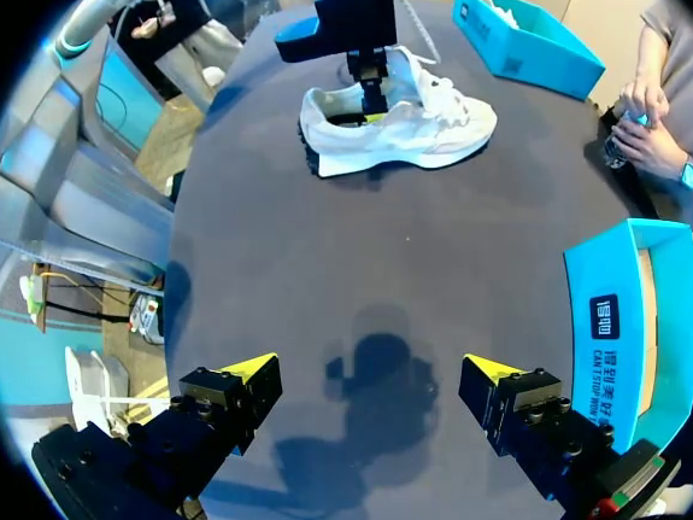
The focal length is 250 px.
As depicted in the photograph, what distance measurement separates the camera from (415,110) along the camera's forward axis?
0.249 meters

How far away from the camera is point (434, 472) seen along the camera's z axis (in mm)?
235

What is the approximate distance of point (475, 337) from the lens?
273mm

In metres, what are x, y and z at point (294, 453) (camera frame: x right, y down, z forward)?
(-0.079, 0.262, 0.269)

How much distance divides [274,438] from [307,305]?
198 millimetres

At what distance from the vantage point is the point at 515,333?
10.43 inches

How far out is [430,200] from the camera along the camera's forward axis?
0.323 m

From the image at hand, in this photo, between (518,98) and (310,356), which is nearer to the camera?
(310,356)

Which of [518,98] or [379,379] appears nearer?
[379,379]

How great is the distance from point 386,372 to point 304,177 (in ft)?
0.950

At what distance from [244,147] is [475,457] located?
60.9 centimetres

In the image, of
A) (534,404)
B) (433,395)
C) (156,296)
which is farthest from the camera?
(156,296)

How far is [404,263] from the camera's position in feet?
1.013

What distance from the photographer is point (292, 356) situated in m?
0.302

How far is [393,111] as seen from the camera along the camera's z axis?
24.8 cm

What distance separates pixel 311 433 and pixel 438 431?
0.164 metres

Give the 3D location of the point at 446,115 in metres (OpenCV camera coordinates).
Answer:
(0.123, -0.187, 0.268)

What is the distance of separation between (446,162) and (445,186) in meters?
0.036

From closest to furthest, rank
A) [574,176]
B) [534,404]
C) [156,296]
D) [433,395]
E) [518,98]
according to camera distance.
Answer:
[534,404]
[433,395]
[574,176]
[518,98]
[156,296]

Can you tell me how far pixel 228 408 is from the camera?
0.068 metres

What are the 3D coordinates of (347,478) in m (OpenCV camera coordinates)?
(-0.007, 0.295, 0.250)

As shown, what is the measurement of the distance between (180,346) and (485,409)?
41.7cm
